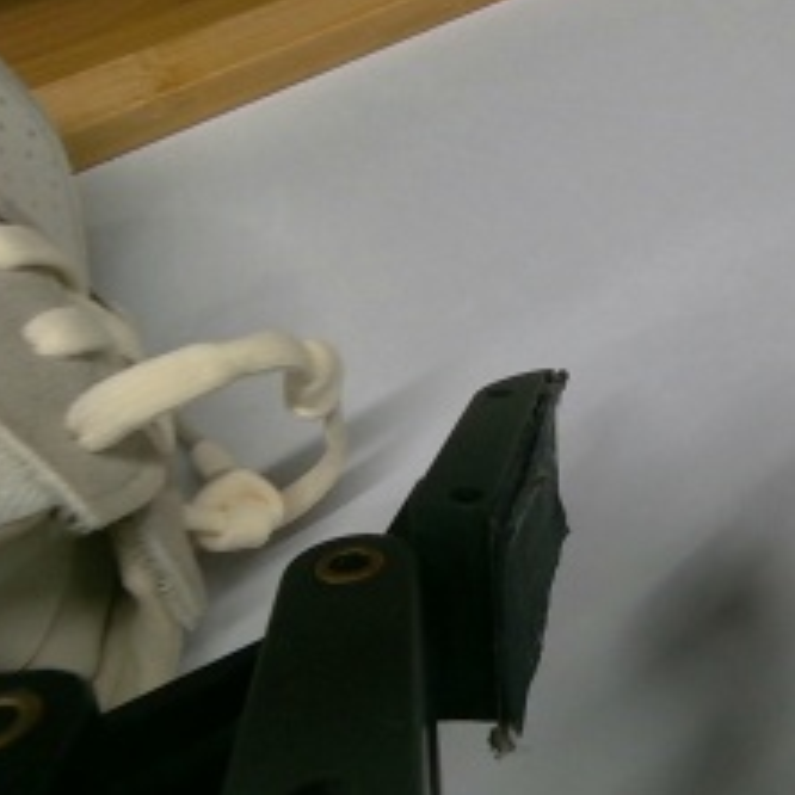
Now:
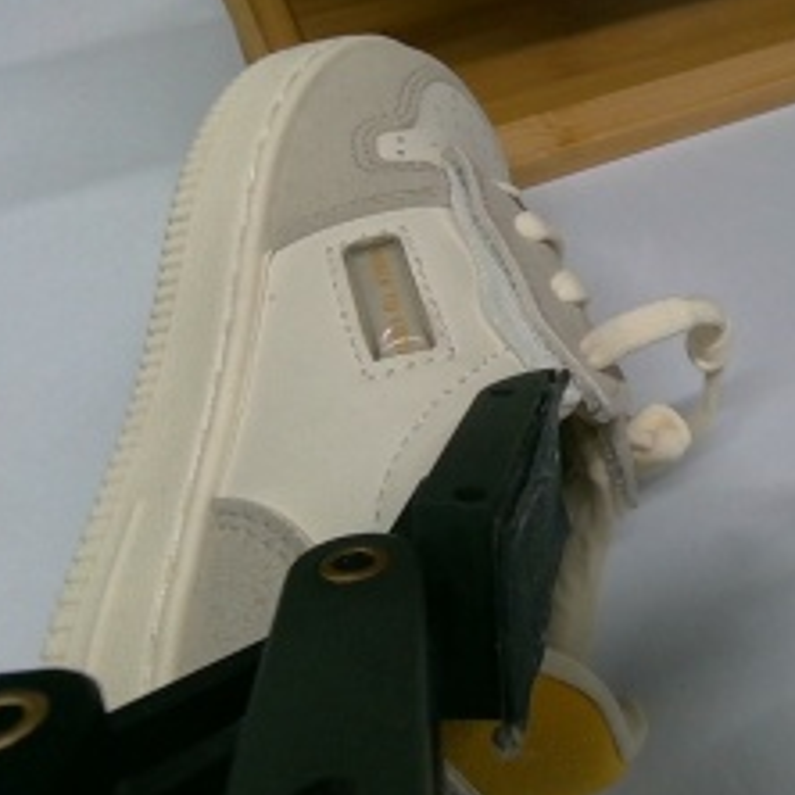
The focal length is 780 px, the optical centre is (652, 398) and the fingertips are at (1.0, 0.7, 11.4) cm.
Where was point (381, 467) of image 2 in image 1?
out of view
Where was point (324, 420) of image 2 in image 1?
out of view
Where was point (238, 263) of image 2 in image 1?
out of view
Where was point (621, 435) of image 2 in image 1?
[169, 524]
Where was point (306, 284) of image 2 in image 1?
out of view
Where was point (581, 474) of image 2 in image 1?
[118, 585]
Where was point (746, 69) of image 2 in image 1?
out of view
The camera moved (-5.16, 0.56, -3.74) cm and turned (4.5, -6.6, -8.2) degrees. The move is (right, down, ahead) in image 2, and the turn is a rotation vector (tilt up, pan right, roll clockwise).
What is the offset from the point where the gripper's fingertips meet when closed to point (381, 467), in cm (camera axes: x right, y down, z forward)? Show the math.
Same point in image 1: out of view, so can't triangulate
Estimated depth ~ 10.1 cm
Right of the camera = (x - centre x) * depth / focal length = (381 - 652) * 10.1 / 780 = -3.5 cm
Down from the camera = (y - centre y) * depth / focal length = (467 - 398) * 10.1 / 780 = 0.9 cm
Offset = (right, down, depth) - fingertips = (-3.5, 0.9, 10.1) - (1.0, 0.7, 11.4) = (-4.5, 0.2, -1.3) cm
Between the fingers? maybe
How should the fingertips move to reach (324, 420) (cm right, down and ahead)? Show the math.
Same point in image 1: out of view, so can't triangulate
Estimated depth ~ 10.8 cm
Right of the camera = (x - centre x) * depth / focal length = (324 - 652) * 10.8 / 780 = -4.5 cm
Down from the camera = (y - centre y) * depth / focal length = (420 - 398) * 10.8 / 780 = 0.3 cm
Offset = (right, down, depth) - fingertips = (-4.5, 0.3, 10.8) - (1.0, 0.7, 11.4) = (-5.5, -0.4, -0.6) cm
Between the fingers? no
